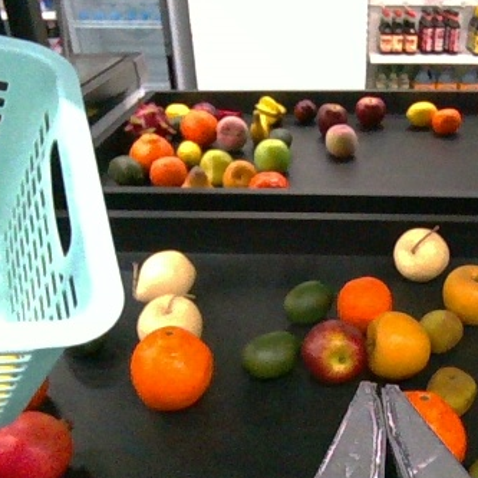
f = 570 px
Q1. Is the orange located at (x=172, y=362) too big across to fit between gripper fingers set to 20 cm?
[A] Yes
[B] No
A1. [B] No

Q2. In this wrist-camera shot, is the pale cream rounded fruit located at (x=421, y=251) to the right or the left of the orange located at (x=172, y=362)?
[A] right
[B] left
A2. [A] right

Q3. Is the orange located at (x=172, y=362) to the right of the lemon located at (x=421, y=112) or to the left of it, in the image?
[A] right
[B] left
A3. [B] left

Q4. With the lemon as the destination, does the orange located at (x=172, y=362) travel closer to the camera or farther from the camera?
[A] closer
[B] farther
A4. [B] farther

Q5. From the camera's point of view, does the lemon need to move closer or farther to get to the pale cream rounded fruit located at (x=421, y=251)?
[A] farther
[B] closer
A5. [B] closer

Q6. For moving the pale cream rounded fruit located at (x=421, y=251) to the lemon, state the direction in the image: up or down.
[A] up
[B] down
A6. [A] up

Q7. To reach the pale cream rounded fruit located at (x=421, y=251) in this image, which way should the orange located at (x=172, y=362) go vertically?
[A] down
[B] up
A7. [B] up

